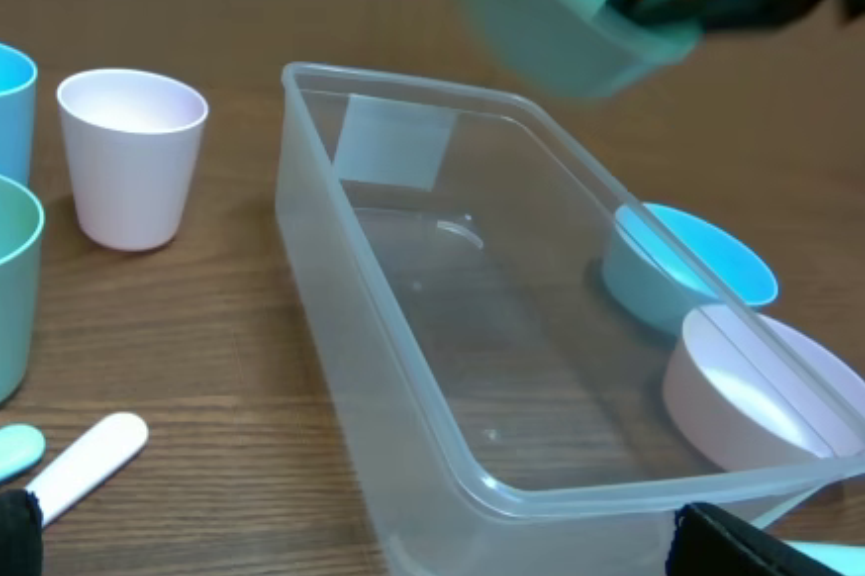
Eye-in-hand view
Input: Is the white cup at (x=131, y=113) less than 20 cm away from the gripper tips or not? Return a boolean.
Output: False
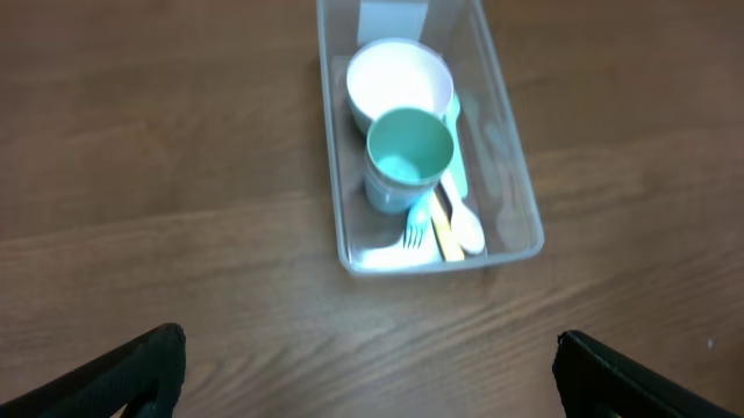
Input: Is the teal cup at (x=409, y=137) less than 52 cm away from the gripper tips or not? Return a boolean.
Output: True
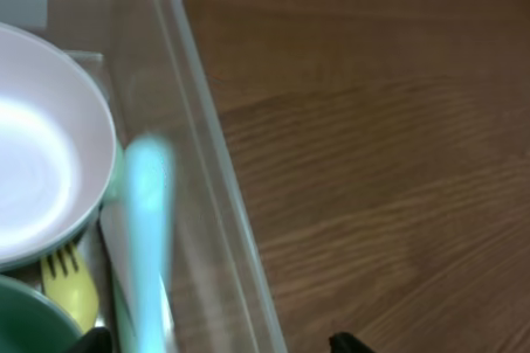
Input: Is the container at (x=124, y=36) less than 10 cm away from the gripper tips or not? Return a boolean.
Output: False
